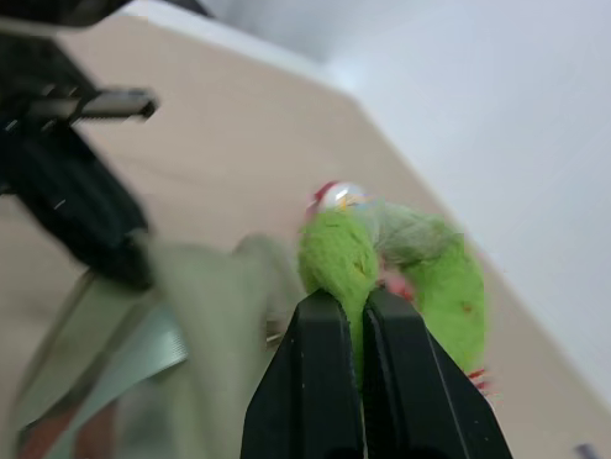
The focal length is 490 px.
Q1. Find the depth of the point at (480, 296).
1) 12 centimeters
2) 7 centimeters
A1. 1) 12 centimeters

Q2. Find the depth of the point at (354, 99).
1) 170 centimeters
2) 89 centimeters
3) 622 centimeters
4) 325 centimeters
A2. 2) 89 centimeters

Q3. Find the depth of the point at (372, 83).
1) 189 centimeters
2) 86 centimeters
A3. 2) 86 centimeters

